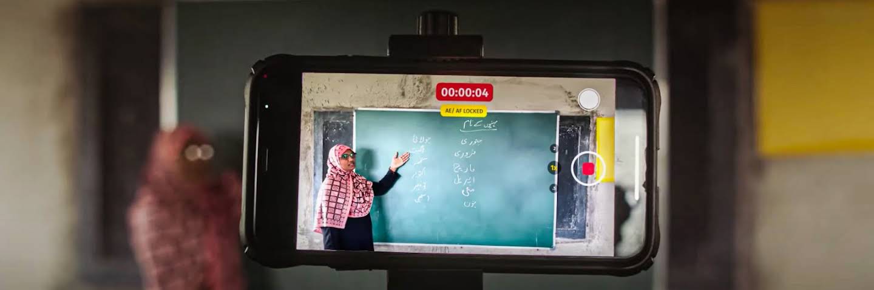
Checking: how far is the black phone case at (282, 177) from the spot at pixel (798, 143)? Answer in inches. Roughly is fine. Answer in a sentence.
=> The segment joining the black phone case at (282, 177) and the spot at pixel (798, 143) has a length of 11 in.
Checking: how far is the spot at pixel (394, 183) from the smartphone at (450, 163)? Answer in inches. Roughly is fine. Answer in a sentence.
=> The segment joining the spot at pixel (394, 183) and the smartphone at (450, 163) has a length of 1 in.
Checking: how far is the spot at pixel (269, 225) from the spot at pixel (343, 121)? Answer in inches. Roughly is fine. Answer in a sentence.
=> The segment joining the spot at pixel (269, 225) and the spot at pixel (343, 121) has a length of 2 in.
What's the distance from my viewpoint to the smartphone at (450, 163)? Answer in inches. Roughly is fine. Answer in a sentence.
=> From the lens, the smartphone at (450, 163) is about 9 in away.
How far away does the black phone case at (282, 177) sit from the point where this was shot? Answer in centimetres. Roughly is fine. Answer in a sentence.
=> The camera is separated from the black phone case at (282, 177) by 22 cm.
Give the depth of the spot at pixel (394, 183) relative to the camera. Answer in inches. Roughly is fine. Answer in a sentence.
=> The spot at pixel (394, 183) is at a depth of 9 in.
